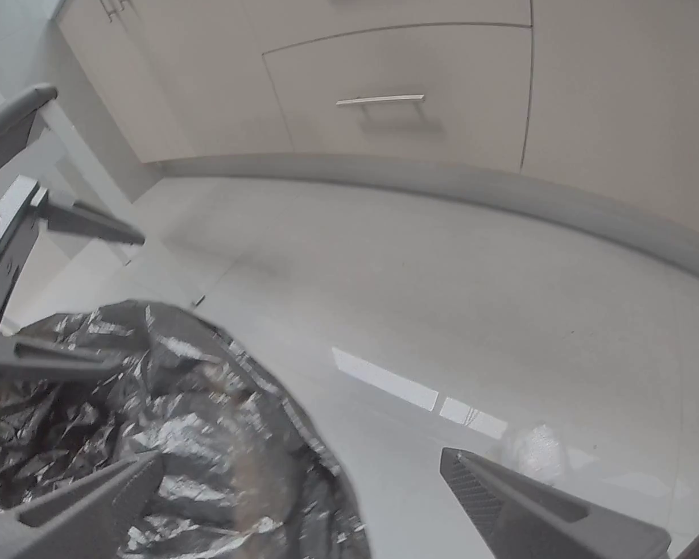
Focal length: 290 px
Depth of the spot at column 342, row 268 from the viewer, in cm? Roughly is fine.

52 centimetres

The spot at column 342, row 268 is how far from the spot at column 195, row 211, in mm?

541 millimetres

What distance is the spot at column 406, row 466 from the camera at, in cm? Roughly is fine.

30 centimetres

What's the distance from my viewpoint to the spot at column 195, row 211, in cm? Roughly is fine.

78 centimetres

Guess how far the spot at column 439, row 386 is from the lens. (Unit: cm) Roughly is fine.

35 centimetres

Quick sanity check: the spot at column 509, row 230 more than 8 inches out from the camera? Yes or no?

yes

